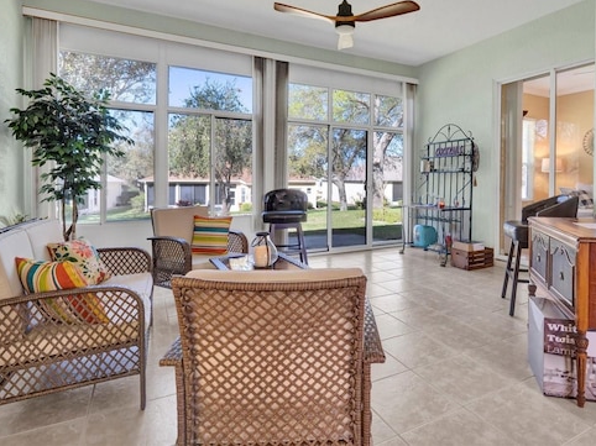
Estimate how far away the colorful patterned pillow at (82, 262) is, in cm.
235.4
